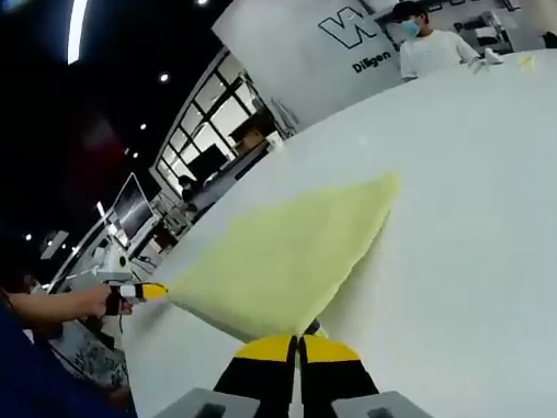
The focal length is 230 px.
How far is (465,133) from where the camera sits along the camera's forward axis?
21.8cm

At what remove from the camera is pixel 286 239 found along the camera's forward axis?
27.3 centimetres

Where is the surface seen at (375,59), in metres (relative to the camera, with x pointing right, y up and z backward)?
(1.039, 1.686, -2.019)

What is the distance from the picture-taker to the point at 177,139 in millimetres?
5103

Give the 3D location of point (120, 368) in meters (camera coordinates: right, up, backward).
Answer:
(-0.651, -0.613, -0.596)

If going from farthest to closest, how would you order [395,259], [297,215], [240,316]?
[297,215]
[240,316]
[395,259]

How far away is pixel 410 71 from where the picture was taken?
3.932 feet

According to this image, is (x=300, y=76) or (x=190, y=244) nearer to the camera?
(x=190, y=244)

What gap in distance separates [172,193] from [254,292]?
648.0 centimetres

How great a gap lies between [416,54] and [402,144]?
4.691 ft

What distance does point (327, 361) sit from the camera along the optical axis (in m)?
0.075

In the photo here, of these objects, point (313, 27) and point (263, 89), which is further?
point (263, 89)

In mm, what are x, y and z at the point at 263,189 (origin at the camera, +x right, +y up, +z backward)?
(-39, 53, -615)

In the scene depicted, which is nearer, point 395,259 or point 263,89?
point 395,259

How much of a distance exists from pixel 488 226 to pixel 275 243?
0.757ft

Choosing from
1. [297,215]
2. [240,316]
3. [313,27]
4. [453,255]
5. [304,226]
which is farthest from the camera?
[313,27]

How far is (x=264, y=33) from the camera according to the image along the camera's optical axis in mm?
2257

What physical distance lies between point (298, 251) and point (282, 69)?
2.878m

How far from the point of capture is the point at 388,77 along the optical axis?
2.069 metres

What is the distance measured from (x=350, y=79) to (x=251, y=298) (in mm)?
2780

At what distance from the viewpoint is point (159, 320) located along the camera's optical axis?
13.81 inches

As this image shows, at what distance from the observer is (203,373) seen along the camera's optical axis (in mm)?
176

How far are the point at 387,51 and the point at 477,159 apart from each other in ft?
8.446
